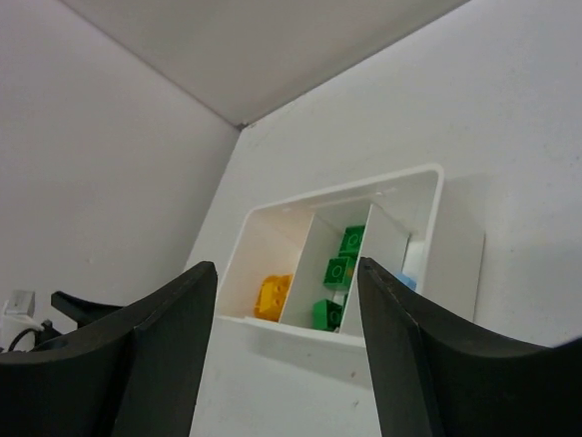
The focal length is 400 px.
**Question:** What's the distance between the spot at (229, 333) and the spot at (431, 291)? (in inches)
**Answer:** 15.3

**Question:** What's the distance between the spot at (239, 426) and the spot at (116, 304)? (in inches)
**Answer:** 18.5

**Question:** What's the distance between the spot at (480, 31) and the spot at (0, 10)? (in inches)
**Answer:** 33.4

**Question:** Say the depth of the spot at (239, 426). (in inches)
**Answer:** 18.5

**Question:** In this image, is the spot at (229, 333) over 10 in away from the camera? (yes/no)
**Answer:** Yes

